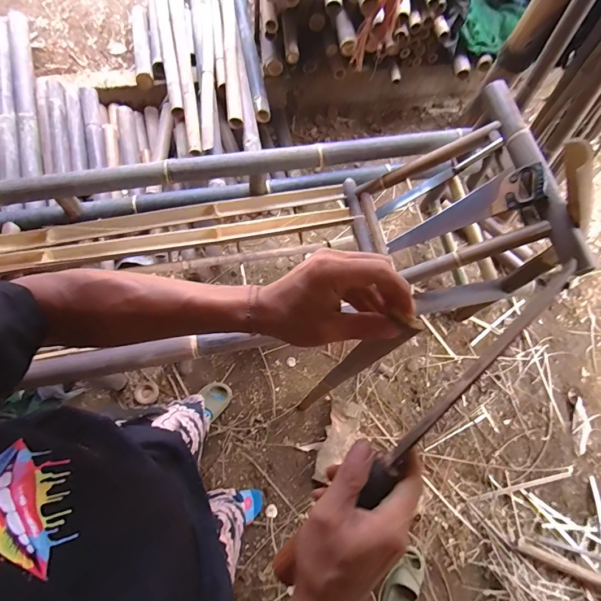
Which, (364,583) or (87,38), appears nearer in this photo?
(364,583)

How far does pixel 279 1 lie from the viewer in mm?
1258

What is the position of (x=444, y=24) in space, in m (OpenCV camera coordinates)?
(0.595, -1.137, 1.495)

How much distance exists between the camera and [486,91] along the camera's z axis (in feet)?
3.774

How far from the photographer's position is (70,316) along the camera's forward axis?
31.5 centimetres

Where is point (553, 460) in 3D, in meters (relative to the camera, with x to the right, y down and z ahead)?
(0.934, 0.590, 1.336)

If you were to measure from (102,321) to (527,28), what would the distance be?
1.710 metres

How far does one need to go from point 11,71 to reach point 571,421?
8.207 ft

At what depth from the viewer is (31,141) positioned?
4.399 feet

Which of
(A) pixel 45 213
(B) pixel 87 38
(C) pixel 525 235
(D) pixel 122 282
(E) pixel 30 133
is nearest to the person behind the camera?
(D) pixel 122 282

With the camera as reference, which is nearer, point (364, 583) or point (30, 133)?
point (364, 583)

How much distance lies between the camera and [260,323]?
0.304 meters

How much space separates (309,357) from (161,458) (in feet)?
3.024

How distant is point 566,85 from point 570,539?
5.291 feet

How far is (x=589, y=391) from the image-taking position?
1.437m

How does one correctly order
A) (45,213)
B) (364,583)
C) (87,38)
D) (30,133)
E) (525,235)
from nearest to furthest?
1. (364,583)
2. (525,235)
3. (45,213)
4. (30,133)
5. (87,38)

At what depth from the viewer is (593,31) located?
1.204m

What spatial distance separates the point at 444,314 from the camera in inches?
59.99

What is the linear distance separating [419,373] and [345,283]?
1259 millimetres

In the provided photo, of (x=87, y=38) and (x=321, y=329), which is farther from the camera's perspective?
(x=87, y=38)

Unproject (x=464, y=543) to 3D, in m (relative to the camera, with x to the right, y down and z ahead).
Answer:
(0.556, 0.824, 1.230)

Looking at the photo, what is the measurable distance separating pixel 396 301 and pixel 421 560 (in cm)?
130.3

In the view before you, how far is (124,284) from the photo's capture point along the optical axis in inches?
12.94
